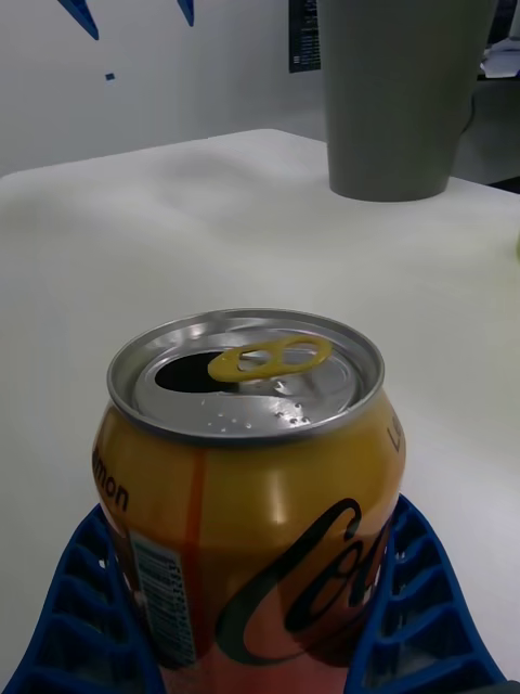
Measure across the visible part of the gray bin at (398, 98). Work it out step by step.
Actual span: about 16.5 cm
Opposite edges: (325, 100), (468, 100)
Apparent span = 468 - 325 = 143 px
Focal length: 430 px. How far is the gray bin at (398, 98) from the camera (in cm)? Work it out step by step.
Depth = focal length * actual span / apparent span = 430 * 16.5 / 143 = 49.6 cm
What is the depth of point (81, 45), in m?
1.094
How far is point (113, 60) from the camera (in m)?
1.138
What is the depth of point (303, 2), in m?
1.255
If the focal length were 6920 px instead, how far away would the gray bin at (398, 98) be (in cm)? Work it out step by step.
Depth = focal length * actual span / apparent span = 6920 * 16.5 / 143 = 798.5 cm
